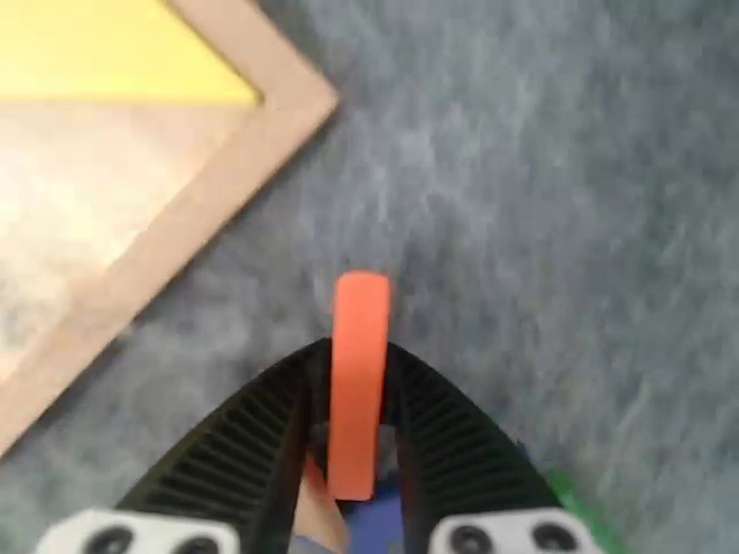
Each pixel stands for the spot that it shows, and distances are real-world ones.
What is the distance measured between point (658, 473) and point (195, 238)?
0.451 ft

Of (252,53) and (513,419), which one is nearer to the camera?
(252,53)

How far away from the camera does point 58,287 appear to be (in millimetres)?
112

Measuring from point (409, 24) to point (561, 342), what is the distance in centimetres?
8.1

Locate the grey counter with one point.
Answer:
[554,208]

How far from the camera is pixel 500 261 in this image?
12.1 centimetres

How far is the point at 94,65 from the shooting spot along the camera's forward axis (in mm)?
91

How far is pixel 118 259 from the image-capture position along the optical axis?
103 mm

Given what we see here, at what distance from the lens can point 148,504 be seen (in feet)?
0.259

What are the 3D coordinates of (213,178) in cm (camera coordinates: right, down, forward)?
(-2.8, -1.7, 9.9)

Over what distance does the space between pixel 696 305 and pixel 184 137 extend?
12.4cm

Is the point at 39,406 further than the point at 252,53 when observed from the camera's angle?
Yes

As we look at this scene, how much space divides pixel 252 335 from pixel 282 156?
44 mm

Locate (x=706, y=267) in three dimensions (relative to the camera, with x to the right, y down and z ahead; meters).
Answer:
(0.082, -0.001, 0.126)

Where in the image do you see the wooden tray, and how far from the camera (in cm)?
[221,173], 9.9 cm

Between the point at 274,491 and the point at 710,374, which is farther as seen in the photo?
the point at 710,374

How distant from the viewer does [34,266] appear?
0.361 ft

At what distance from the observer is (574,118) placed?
0.364ft

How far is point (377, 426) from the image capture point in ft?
0.366
